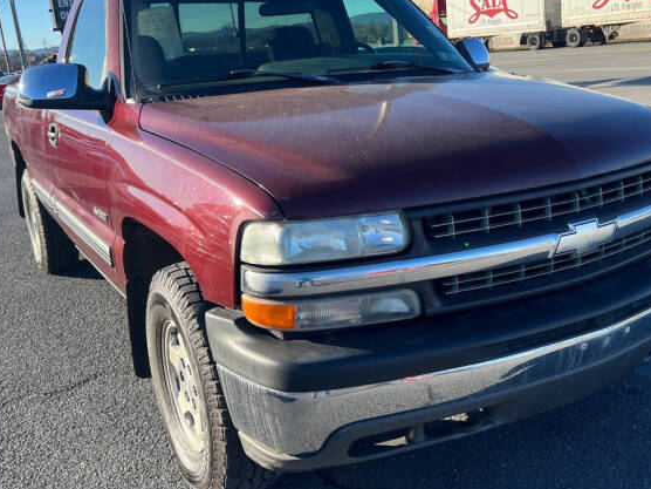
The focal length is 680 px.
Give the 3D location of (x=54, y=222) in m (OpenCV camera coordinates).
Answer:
(-1.86, -0.16, 4.80)

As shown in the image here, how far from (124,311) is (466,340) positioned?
2950 millimetres

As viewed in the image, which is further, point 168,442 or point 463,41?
point 463,41

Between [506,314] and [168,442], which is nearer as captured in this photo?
[506,314]

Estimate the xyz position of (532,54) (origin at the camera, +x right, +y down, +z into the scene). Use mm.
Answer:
(10442, -9579, 33603)

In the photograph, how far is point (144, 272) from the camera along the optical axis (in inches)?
110

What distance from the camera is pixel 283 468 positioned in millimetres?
1960

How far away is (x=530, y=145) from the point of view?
198 centimetres

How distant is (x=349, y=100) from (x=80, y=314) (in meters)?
2.60

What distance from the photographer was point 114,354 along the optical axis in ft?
12.3

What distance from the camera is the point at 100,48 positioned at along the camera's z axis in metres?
3.25

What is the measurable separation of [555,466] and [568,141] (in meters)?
1.21

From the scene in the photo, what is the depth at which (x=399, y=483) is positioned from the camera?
2484 millimetres

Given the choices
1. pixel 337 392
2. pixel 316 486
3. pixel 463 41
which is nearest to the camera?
pixel 337 392

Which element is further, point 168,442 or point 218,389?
point 168,442

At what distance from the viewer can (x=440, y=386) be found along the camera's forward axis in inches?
71.7

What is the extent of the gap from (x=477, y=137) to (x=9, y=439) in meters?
2.34

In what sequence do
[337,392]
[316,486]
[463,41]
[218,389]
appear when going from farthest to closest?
[463,41]
[316,486]
[218,389]
[337,392]

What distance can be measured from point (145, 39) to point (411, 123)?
1430 mm

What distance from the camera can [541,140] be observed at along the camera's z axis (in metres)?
2.01

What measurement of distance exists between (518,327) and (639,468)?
1.00 metres

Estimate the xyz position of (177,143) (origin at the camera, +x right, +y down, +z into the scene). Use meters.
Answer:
(-0.48, -0.33, 2.25)

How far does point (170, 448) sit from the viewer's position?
2833 mm
